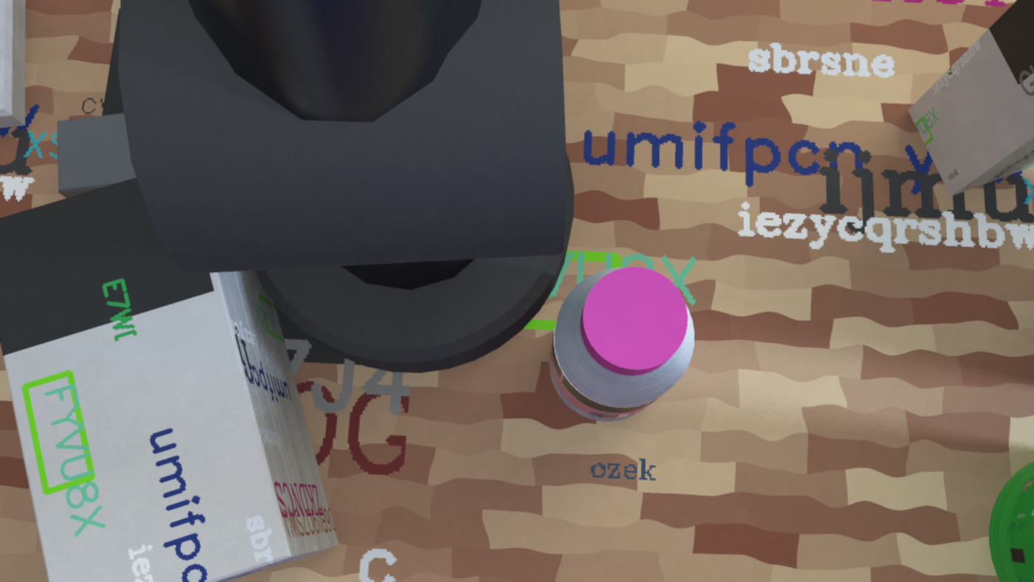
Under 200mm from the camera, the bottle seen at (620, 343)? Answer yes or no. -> No
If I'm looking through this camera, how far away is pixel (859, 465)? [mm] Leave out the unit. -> 348
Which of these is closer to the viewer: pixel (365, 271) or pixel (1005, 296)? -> pixel (365, 271)
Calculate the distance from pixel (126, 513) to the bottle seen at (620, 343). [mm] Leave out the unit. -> 151
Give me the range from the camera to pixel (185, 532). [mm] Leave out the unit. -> 271
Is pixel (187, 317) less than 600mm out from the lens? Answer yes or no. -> Yes
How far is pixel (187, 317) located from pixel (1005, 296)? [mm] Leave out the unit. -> 299
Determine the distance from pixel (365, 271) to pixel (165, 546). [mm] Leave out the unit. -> 103
